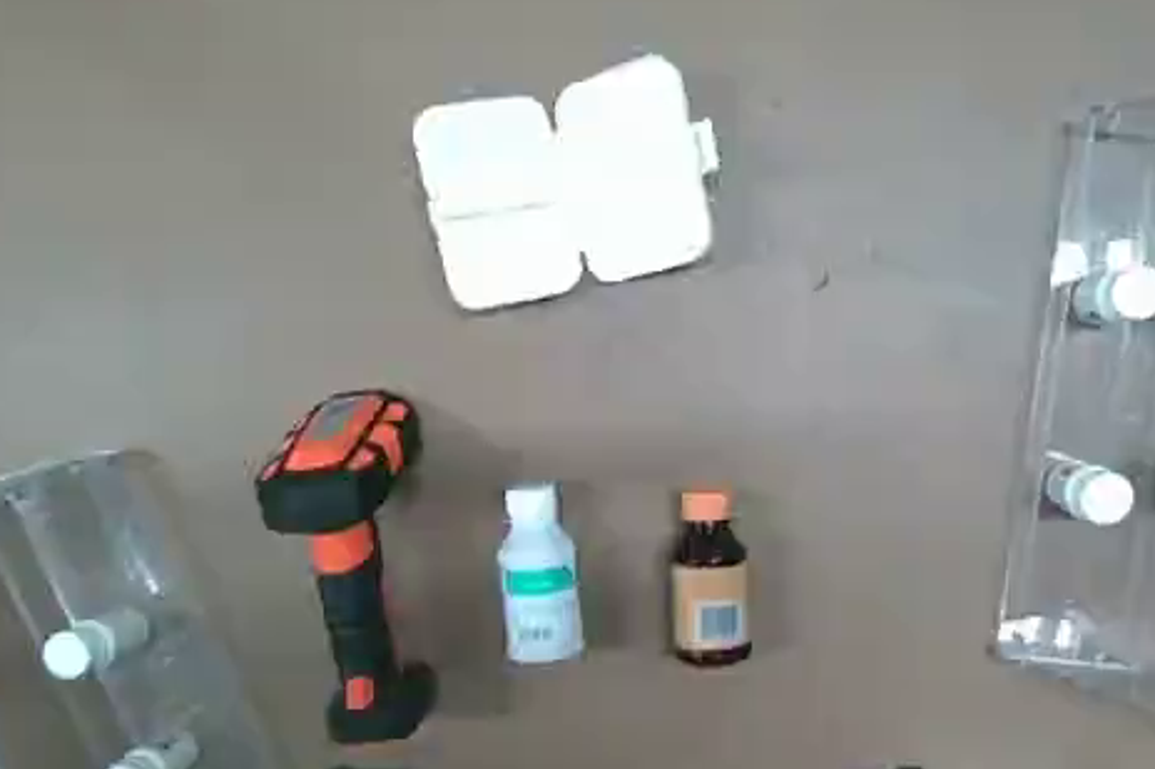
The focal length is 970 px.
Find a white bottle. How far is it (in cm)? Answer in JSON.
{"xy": [536, 553], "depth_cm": 53.9}
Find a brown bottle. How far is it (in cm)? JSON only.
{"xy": [708, 561], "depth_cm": 53.7}
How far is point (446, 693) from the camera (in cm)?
59.7
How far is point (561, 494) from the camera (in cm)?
57.4
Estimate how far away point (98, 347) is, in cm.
57.3
